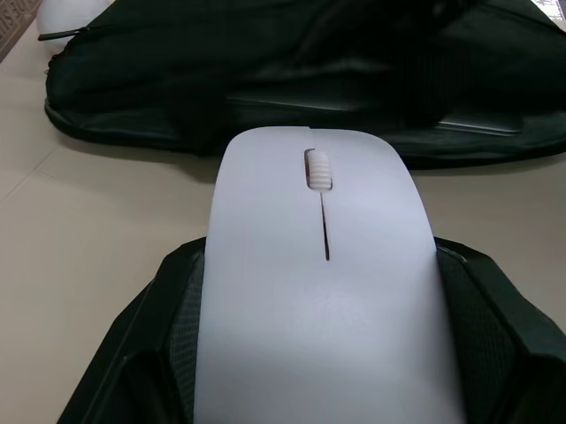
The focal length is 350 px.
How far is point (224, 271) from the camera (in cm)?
7.5
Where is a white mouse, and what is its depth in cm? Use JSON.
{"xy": [325, 329], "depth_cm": 6.9}
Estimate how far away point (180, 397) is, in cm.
6.1
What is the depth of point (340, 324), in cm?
7.0
